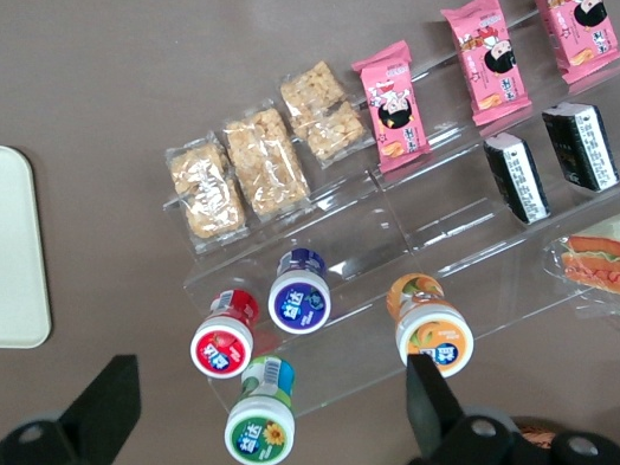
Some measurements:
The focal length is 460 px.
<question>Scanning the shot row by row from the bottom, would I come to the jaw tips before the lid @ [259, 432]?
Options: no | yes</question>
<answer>no</answer>
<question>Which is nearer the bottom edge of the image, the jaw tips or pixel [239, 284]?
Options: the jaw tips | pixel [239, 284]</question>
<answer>the jaw tips</answer>
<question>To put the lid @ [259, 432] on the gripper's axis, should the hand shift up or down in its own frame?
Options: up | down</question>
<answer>down</answer>
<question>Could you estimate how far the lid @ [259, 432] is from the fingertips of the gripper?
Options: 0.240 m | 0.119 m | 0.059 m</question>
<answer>0.240 m</answer>
